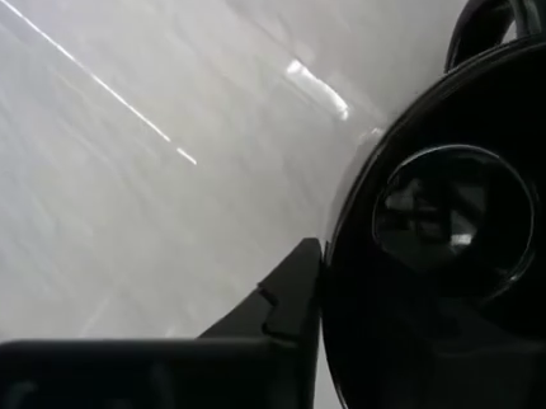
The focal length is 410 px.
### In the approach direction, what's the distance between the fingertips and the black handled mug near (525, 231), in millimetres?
35 mm

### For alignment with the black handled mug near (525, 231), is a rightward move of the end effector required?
Yes

